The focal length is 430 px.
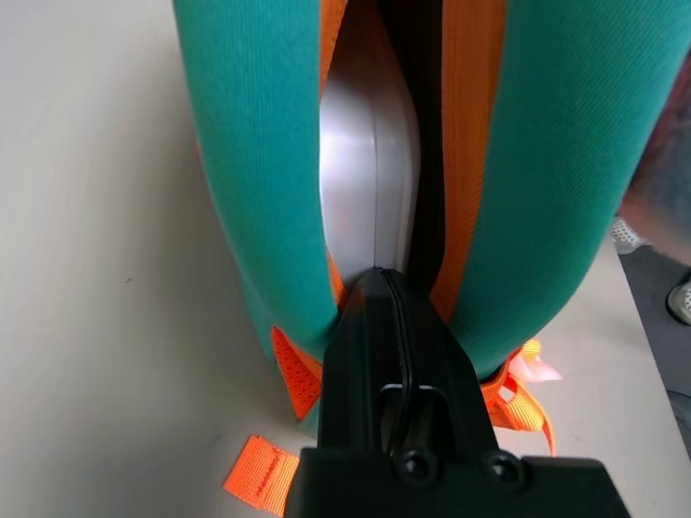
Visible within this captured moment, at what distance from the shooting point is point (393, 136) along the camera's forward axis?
118 mm

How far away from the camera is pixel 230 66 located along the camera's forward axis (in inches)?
2.62

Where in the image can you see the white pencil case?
[367,174]

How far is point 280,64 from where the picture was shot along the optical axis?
6.8cm

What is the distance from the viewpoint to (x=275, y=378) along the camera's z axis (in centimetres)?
20.4

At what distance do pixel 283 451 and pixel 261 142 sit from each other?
15.9 cm

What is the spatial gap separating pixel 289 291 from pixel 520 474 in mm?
58

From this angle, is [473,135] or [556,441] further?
[556,441]

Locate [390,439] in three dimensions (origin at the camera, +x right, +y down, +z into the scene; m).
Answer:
(0.009, 0.034, 0.082)

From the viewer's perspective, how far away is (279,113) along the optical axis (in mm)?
72

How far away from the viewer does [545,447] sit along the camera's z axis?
0.232 meters

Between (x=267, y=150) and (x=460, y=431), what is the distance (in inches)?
2.34

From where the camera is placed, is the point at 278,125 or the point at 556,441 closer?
the point at 278,125

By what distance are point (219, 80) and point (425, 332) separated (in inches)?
2.53

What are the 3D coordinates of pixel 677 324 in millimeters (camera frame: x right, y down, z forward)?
(856, 162, 1090)

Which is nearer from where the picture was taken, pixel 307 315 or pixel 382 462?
pixel 382 462

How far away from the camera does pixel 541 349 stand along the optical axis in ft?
0.862

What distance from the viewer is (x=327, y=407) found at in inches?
3.02
